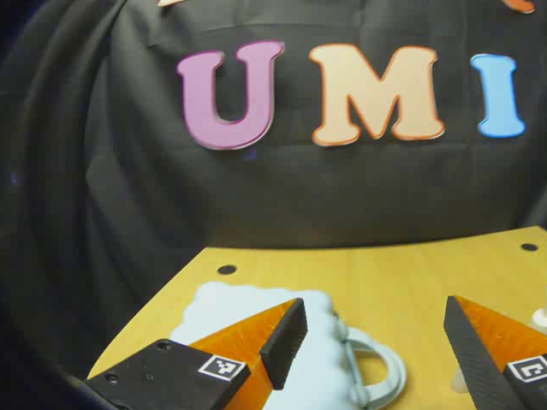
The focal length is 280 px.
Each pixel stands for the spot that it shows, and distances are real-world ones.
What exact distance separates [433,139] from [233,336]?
616 mm

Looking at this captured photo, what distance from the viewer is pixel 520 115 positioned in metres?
0.444

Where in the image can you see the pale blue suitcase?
(312, 385)

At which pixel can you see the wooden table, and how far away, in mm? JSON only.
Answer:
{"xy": [397, 282], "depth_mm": 486}

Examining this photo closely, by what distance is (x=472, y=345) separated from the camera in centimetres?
7.3

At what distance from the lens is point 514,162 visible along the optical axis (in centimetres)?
49.3

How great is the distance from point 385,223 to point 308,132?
0.313 m

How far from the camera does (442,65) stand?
459 millimetres

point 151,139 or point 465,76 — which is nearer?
point 465,76

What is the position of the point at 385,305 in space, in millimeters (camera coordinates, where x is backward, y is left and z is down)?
(-429, -183, 208)

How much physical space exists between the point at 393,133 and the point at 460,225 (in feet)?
1.115

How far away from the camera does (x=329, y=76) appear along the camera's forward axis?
0.529m

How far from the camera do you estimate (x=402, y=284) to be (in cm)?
47.6

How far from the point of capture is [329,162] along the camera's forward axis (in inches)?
23.76

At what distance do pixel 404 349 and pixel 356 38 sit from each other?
27.04 inches

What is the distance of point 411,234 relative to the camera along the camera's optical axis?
0.626m

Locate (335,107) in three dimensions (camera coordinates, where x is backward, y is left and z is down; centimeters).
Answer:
(-55.1, -12.5, -24.1)
